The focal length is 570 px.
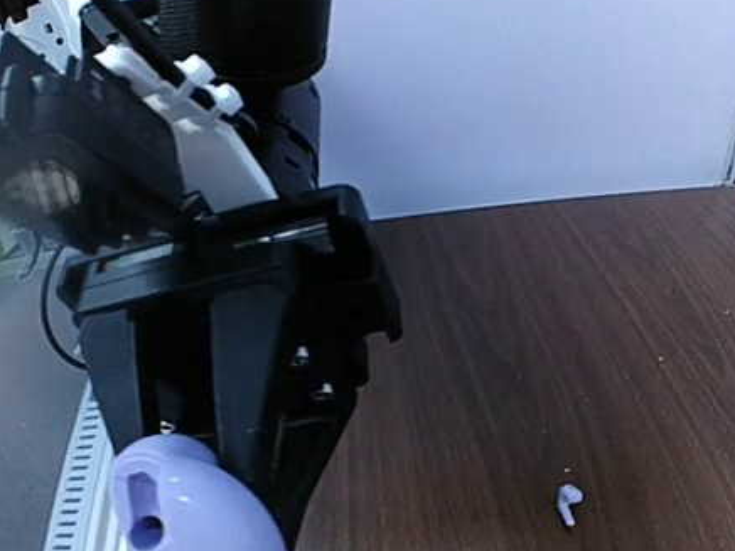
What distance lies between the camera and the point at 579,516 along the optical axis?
1.183 ft

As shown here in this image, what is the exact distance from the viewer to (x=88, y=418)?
477 millimetres

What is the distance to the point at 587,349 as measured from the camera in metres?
0.483

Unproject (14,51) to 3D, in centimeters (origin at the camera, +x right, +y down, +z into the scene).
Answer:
(-6.3, -4.0, 8.3)

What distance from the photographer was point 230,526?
0.098 metres

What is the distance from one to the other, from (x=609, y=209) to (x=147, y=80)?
64.1 cm

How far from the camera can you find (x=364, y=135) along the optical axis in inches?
26.29

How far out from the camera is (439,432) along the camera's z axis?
0.435 meters

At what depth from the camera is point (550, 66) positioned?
632 mm

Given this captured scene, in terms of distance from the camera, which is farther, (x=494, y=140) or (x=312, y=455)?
(x=494, y=140)

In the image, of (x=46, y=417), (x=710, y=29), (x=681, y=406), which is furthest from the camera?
(x=710, y=29)

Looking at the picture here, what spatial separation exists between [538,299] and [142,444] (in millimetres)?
478

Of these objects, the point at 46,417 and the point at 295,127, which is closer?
the point at 295,127

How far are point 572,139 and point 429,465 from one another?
47.8 centimetres

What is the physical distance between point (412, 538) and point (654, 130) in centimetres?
61.4

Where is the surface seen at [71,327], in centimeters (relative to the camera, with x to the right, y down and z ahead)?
(-33.0, 5.4, 57.9)

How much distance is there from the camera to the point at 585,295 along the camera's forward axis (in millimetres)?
538

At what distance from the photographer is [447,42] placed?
0.607 metres

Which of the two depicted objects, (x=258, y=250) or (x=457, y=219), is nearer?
(x=258, y=250)

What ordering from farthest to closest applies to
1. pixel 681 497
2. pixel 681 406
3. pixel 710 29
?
pixel 710 29
pixel 681 406
pixel 681 497

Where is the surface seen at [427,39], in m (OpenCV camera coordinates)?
(0.064, -0.265, 0.603)

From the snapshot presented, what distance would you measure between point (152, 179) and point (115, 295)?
56 mm

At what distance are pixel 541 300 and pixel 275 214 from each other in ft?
1.431
